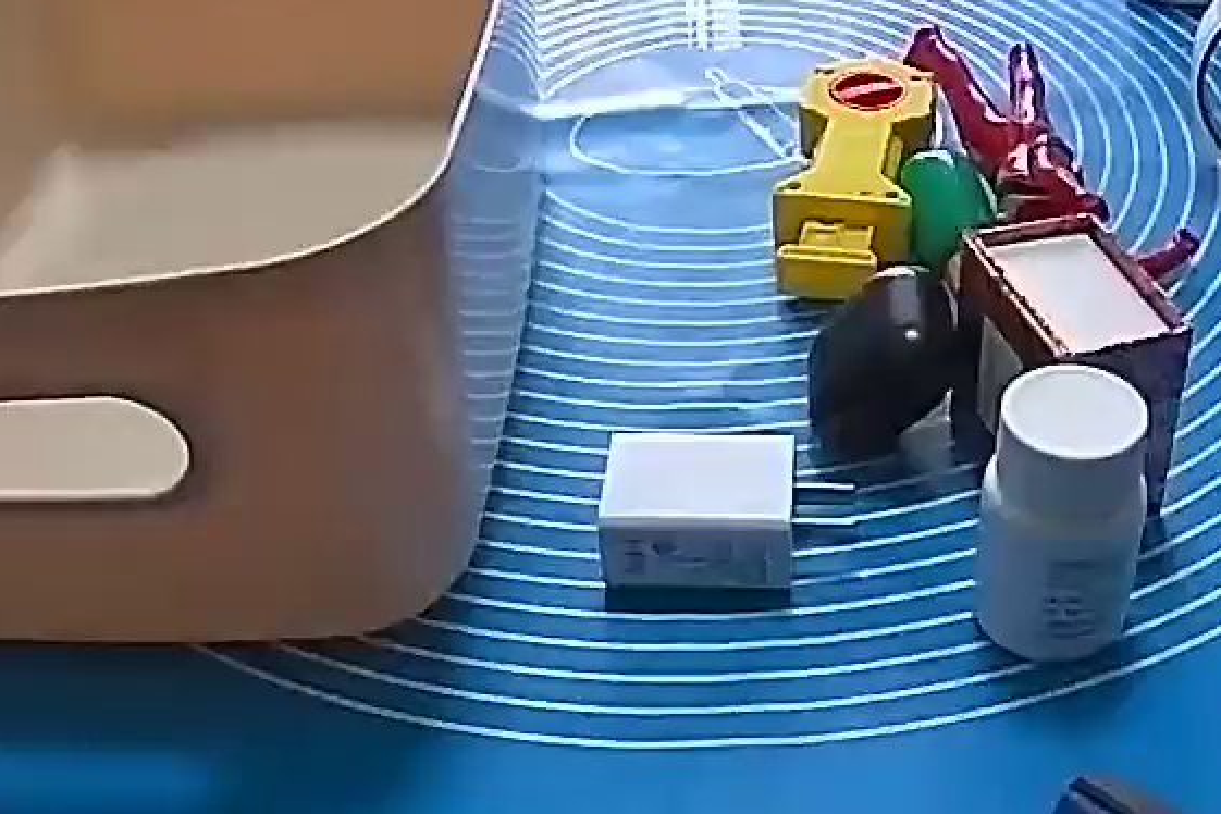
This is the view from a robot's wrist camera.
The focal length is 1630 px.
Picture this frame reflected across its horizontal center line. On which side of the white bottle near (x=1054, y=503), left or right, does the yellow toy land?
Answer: left
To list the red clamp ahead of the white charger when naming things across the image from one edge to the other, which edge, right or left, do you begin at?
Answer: right
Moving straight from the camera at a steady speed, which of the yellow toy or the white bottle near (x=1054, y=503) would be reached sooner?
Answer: the white bottle
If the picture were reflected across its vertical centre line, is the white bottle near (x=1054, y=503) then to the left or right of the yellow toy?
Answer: left
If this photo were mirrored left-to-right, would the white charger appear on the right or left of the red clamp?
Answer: right
